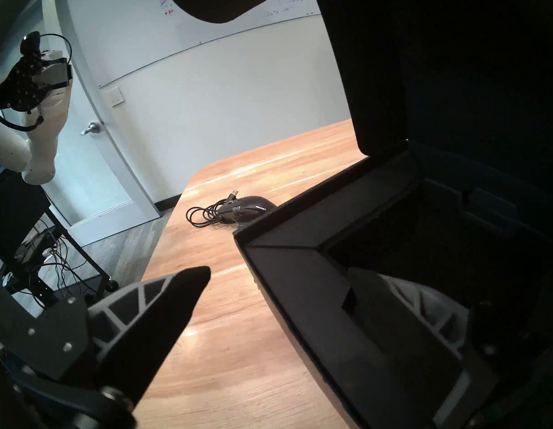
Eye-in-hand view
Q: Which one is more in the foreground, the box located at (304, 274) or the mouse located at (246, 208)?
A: The box.
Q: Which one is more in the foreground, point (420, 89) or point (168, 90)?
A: Point (420, 89).
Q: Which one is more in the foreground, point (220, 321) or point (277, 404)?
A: Point (277, 404).
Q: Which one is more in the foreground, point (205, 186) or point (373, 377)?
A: Point (373, 377).
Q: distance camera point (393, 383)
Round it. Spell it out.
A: Three inches.
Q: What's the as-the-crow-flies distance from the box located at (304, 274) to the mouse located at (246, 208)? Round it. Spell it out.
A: Eleven inches.
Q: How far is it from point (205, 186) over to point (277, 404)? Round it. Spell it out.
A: Twenty-one inches.
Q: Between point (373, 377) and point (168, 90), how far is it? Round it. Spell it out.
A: Eighty-one inches.
